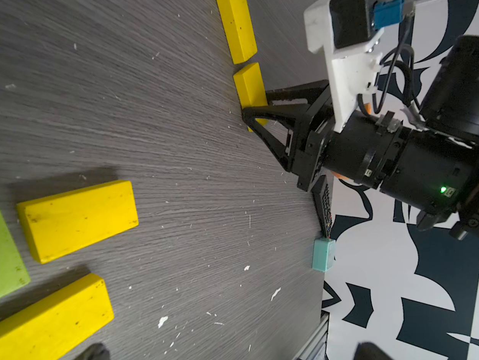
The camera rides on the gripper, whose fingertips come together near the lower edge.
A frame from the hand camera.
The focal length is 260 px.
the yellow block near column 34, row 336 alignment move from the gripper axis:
Left 10 centimeters, down 3 centimeters
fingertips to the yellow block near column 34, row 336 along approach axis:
3 centimeters
